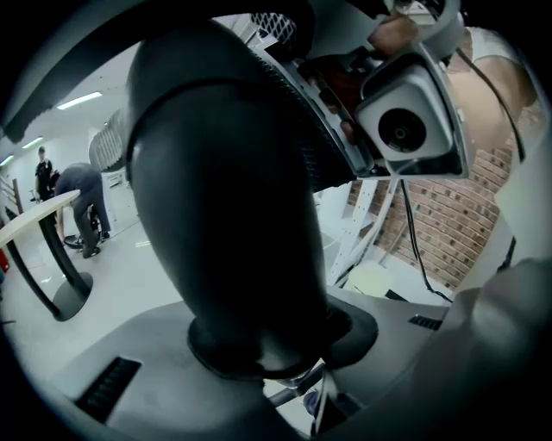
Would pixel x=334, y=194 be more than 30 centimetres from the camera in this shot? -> yes
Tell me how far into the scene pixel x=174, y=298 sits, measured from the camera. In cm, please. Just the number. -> 69.0
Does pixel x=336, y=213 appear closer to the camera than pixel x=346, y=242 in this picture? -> no
